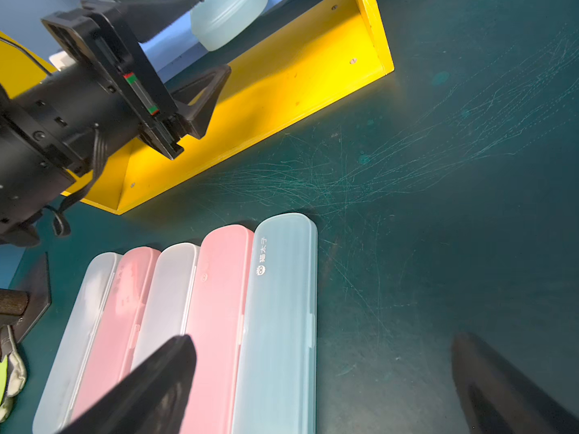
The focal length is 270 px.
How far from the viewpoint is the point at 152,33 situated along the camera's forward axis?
0.20 m

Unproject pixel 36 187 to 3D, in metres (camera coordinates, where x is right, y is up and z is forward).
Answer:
(-0.175, 0.020, 0.209)

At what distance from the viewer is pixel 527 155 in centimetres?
21.5

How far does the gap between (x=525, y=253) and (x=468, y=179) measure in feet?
0.24

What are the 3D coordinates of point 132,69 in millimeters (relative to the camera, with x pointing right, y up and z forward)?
(-111, 99, 200)

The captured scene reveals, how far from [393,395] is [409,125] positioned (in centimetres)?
23.9

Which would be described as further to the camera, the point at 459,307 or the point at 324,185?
the point at 324,185

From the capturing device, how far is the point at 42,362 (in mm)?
480

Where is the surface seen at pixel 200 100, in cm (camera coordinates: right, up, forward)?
(-7.9, 10.0, 25.1)

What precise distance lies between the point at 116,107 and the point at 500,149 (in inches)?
12.72

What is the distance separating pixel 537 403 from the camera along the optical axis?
58 mm

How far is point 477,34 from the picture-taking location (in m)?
0.28

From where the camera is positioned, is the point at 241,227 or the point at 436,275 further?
the point at 241,227

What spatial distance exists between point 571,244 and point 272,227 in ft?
0.86

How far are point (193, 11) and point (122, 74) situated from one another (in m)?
0.12

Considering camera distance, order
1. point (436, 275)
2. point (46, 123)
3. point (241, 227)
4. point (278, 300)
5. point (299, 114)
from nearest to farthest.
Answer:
point (46, 123) → point (436, 275) → point (278, 300) → point (241, 227) → point (299, 114)

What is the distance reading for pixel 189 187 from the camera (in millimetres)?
448

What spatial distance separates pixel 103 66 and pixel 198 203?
0.791 ft

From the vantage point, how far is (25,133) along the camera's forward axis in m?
0.20

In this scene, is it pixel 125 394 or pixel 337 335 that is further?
pixel 337 335

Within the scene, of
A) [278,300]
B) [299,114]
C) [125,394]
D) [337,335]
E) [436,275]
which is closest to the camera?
[125,394]

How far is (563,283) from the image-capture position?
0.589 ft

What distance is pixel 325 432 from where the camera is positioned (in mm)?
237
